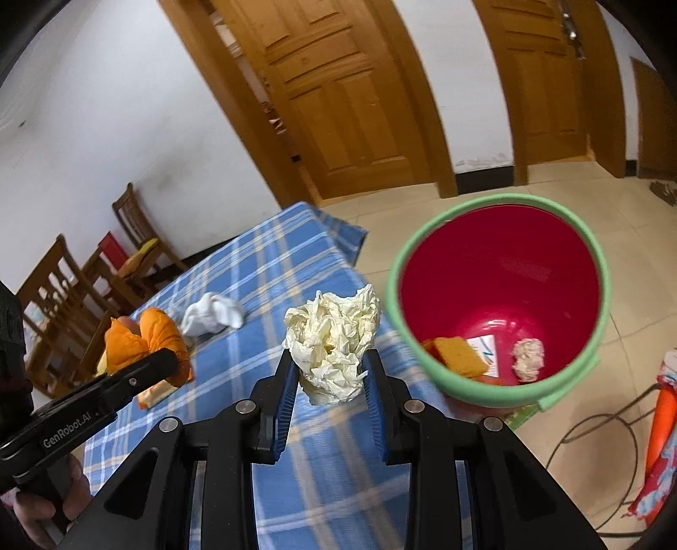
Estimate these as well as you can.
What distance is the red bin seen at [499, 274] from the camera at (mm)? I'd say 342 mm.
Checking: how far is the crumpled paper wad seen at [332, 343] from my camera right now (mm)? Close to 112 mm.
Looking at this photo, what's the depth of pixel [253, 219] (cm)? Pixel [253, 219] sits about 156.0 cm away.
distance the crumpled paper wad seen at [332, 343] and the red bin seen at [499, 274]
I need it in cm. It comes to 34.7 cm.
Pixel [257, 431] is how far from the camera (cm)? Depth: 7.0 cm.
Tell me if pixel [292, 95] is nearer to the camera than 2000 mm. yep
